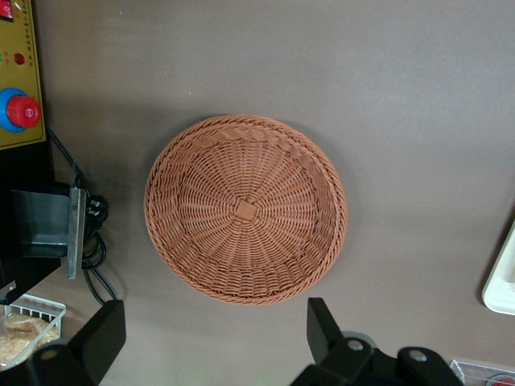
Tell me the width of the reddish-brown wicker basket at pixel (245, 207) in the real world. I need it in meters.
The span of the reddish-brown wicker basket at pixel (245, 207) from edge to edge is 0.291 m.
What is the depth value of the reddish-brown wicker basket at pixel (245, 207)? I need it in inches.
Along the camera's viewing axis, the reddish-brown wicker basket at pixel (245, 207) is 19.0 in out.
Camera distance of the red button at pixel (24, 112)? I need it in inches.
The red button at pixel (24, 112) sits 16.1 in from the camera.
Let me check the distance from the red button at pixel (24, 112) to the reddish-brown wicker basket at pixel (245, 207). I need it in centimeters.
Straight-line distance, the red button at pixel (24, 112) to the reddish-brown wicker basket at pixel (245, 207): 32.5 cm.
